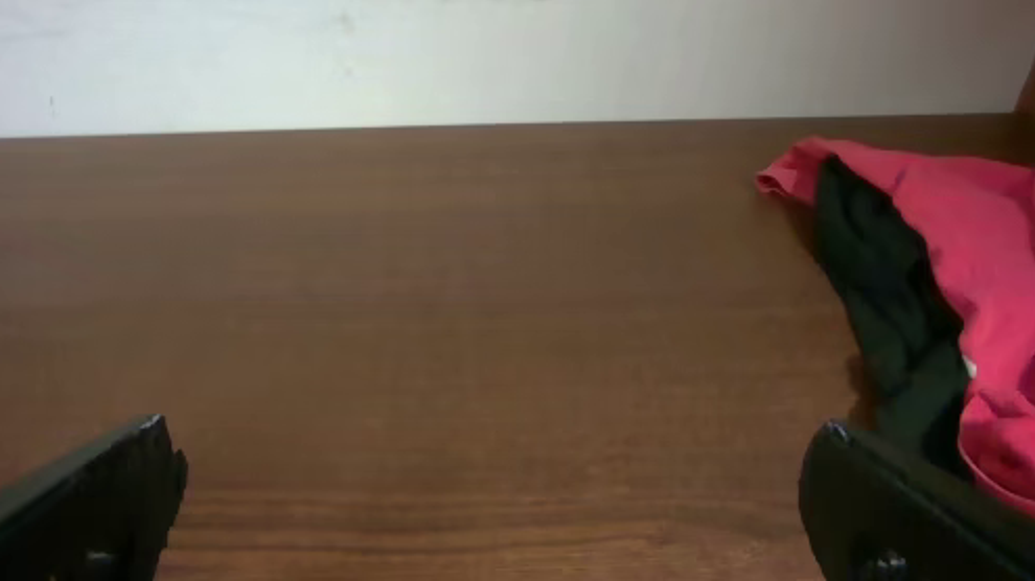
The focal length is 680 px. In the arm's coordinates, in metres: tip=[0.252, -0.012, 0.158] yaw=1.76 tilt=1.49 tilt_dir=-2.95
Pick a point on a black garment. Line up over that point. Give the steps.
Black garment: pixel (868, 245)
Where the gripper would land: below the picture
Gap right in the picture ≈ 0.219 m
Gap up in the picture ≈ 0.272 m
Picture right, in the arm's axes = (cos(yaw), sin(yaw)) = (cos(1.76), sin(1.76)) = (-0.188, 0.982)
Picture up, in the arm's axes = (-sin(yaw), cos(yaw)) = (-0.982, -0.188)
Move = gap right × picture right + gap up × picture up = 0.219 × (-0.188, 0.982) + 0.272 × (-0.982, -0.188) = (-0.308, 0.164) m
Goal = tip + move = (0.252, -0.012) + (-0.308, 0.164) = (-0.056, 0.152) m
Length of the move = √((-0.308)² + 0.164²) = 0.349 m
Already lined up (within 0.02 m)? 0.349 ≥ 0.02, so no
